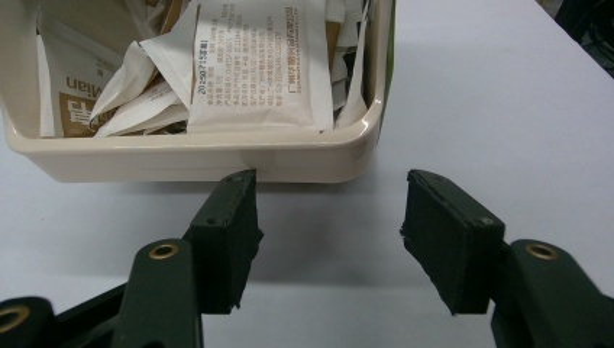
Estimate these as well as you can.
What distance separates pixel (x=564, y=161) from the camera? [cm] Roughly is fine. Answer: 15 centimetres
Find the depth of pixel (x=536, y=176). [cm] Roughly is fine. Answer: 15 centimetres
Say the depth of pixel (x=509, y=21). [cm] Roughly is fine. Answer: 24 centimetres
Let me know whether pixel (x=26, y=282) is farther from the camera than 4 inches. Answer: Yes
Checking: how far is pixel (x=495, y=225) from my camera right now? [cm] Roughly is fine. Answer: 7 centimetres
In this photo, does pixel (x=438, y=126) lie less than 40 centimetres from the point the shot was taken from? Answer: Yes
